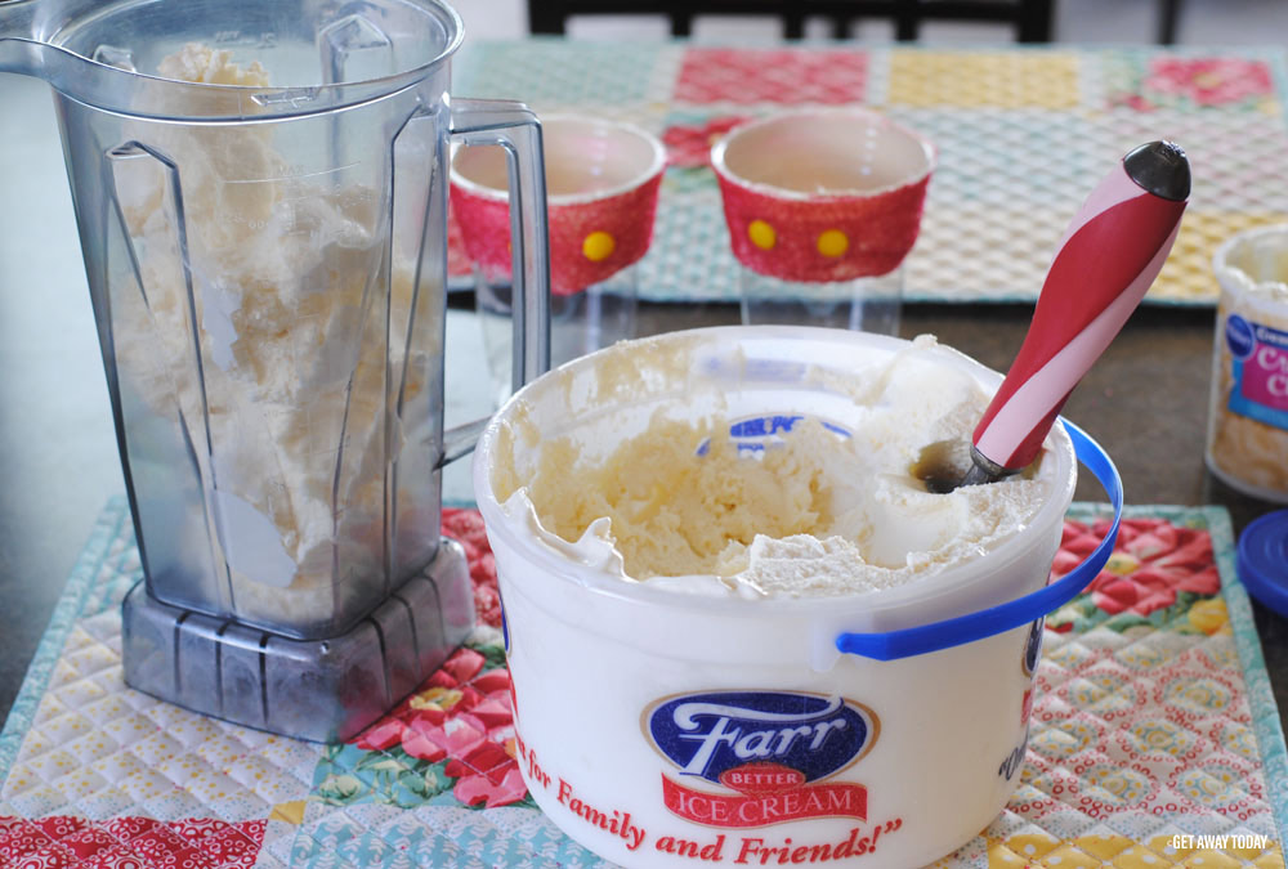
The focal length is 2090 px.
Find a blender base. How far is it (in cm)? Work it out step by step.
Location: (302, 667)
Endpoints: (126, 677), (472, 628)
Span in the image = √((472 − 126)² + (677 − 628)²) = 349 px
Real span ≈ 13.1 cm
Distance = focal length × real span / span in the image = 2090 × 13.1 / 349 = 78.4 cm
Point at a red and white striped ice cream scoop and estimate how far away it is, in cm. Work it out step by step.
Location: (1085, 301)
Endpoints: (982, 482), (1172, 144)
Span in the image = √((1172 − 982)² + (482 − 144)²) = 388 px
Real span ≈ 12.4 cm
Distance = focal length × real span / span in the image = 2090 × 12.4 / 388 = 66.8 cm
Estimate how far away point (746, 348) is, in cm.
77.8
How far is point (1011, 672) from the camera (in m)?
0.69
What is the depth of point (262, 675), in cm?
77.6
